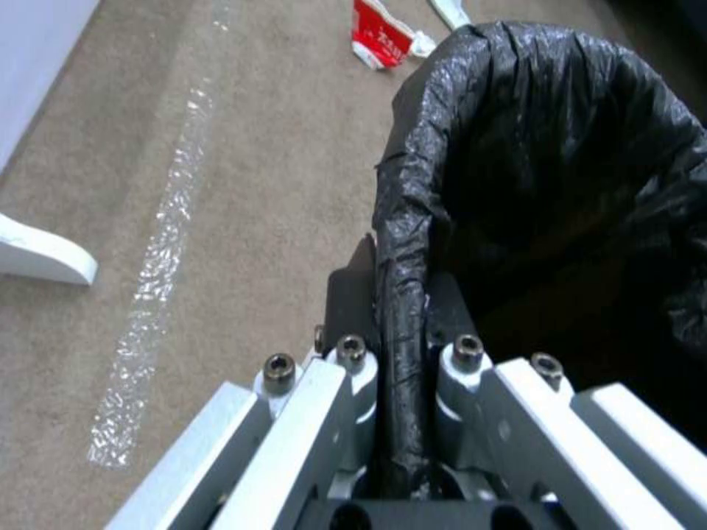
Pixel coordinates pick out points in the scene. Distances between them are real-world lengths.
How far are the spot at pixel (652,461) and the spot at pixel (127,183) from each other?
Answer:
62.2 centimetres
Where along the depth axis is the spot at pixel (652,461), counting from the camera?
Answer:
6.2 centimetres
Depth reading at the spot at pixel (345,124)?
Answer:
73.2 centimetres
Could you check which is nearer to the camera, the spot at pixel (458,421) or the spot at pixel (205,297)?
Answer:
The spot at pixel (458,421)
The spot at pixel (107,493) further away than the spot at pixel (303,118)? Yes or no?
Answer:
No
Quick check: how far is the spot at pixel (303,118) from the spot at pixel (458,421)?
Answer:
67.6 centimetres
